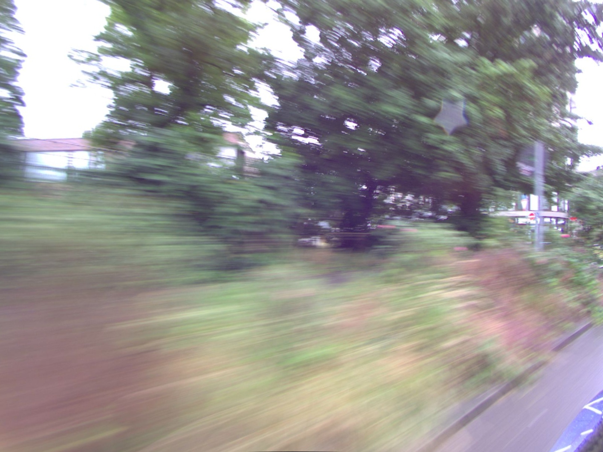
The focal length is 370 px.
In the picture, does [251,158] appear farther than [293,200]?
No

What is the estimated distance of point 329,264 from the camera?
8356 mm

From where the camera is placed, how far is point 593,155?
10.2 meters

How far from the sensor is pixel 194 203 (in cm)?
676

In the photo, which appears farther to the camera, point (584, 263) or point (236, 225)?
point (584, 263)

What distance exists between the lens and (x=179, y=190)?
6.55m

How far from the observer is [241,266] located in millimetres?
7016

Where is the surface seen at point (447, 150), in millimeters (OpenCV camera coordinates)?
(2836, -1422, 7307)

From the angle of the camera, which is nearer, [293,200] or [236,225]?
[236,225]

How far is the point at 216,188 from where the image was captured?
671cm

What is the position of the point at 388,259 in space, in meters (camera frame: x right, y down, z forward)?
(1.29, 0.48, 5.57)

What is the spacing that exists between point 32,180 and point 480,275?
6.60m

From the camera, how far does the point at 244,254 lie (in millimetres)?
6833

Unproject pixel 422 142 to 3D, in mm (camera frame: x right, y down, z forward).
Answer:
(2463, -1626, 7629)

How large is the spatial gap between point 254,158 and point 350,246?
4.65 meters

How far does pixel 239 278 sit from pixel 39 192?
3340 millimetres

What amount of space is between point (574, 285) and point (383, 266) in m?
3.58

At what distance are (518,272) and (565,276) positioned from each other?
2.45 metres

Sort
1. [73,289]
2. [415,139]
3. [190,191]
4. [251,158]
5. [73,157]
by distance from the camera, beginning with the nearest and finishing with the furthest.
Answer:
1. [73,289]
2. [73,157]
3. [190,191]
4. [251,158]
5. [415,139]

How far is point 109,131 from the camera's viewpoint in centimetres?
1268

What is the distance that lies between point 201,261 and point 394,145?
15.4ft

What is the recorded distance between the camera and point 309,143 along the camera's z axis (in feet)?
32.6

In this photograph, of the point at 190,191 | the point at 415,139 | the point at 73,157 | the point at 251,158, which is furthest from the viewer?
the point at 415,139
